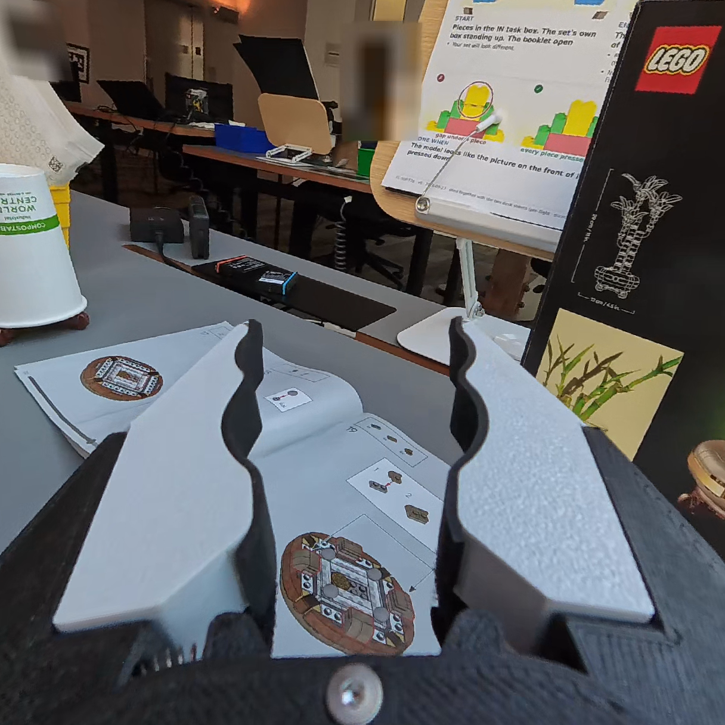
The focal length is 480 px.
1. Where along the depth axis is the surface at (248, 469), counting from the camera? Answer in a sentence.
The camera's distance to the surface at (248, 469) comes out to 3.3 in.
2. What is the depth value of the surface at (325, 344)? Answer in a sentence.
The camera is separated from the surface at (325, 344) by 17.9 in.
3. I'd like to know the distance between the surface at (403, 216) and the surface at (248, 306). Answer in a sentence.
The estimated distance from the surface at (248, 306) to the surface at (403, 216) is 7.7 in.
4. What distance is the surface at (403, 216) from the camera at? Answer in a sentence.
The surface at (403, 216) appears at a camera distance of 17.0 in.
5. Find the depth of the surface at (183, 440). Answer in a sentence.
The camera sees the surface at (183, 440) at a depth of 3.5 in.
